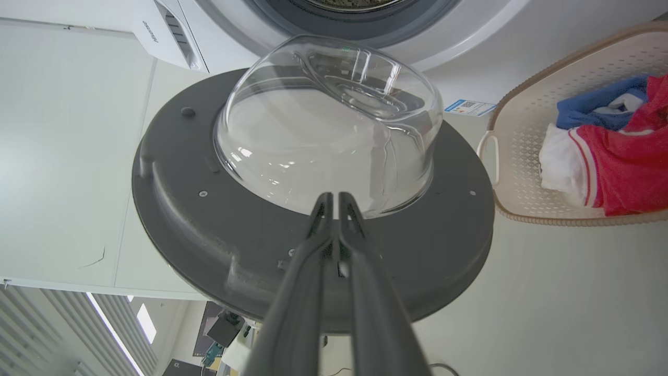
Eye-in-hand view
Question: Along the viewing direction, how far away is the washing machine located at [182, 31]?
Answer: 45.2 cm

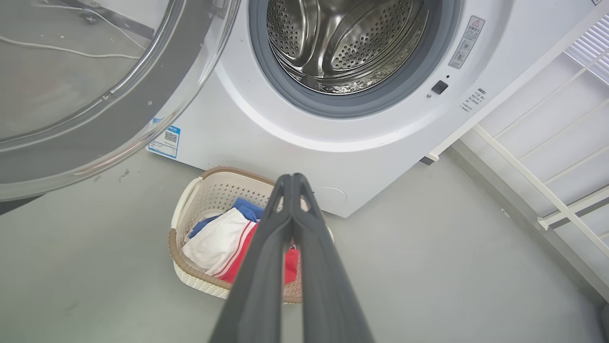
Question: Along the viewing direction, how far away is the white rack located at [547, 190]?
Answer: 146.4 cm

